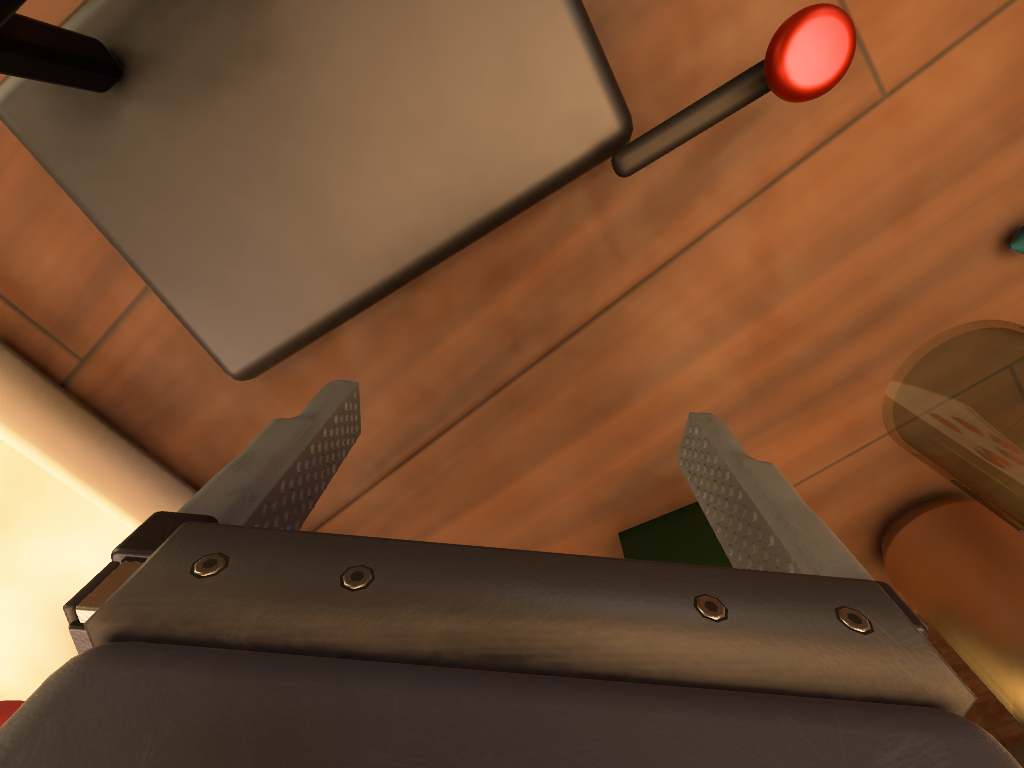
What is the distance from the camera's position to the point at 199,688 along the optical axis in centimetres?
5.1

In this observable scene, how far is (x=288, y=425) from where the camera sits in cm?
12.7

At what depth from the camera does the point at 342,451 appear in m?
0.148

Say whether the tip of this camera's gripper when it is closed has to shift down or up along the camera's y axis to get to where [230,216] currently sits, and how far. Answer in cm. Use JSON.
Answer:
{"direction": "up", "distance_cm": 7.0}

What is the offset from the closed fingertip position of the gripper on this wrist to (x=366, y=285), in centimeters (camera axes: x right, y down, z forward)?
(-5.6, -4.9, 0.8)

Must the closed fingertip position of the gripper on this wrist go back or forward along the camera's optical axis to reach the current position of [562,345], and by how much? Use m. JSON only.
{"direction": "forward", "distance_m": 0.042}

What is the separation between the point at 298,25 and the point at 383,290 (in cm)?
8.1

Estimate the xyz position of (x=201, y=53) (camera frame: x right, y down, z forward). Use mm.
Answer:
(-94, -100, 144)

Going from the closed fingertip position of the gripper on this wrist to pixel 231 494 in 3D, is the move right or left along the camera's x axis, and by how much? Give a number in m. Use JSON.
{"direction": "left", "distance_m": 0.062}

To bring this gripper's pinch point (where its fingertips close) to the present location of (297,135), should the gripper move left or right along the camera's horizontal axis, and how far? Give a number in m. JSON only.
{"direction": "left", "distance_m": 0.072}

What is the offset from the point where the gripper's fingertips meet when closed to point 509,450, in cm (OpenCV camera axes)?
(-0.5, 1.9, 6.4)

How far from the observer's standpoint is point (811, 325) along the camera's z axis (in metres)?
0.199

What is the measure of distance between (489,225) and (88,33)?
13.1cm

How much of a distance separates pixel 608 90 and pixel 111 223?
17.3cm

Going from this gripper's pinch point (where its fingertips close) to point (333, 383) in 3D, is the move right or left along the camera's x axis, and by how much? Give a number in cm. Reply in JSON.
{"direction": "left", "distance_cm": 6.1}

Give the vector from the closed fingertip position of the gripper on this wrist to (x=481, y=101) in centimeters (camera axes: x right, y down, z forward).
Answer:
(-1.3, -10.1, -1.6)

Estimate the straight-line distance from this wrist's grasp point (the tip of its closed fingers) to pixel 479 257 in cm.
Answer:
7.2

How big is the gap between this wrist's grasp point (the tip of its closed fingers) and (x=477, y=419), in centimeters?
6.1

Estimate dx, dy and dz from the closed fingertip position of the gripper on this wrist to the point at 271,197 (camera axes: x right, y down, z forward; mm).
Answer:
(-84, -76, -4)

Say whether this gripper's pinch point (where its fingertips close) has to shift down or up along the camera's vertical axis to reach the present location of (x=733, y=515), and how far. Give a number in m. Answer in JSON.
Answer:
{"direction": "down", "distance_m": 0.021}
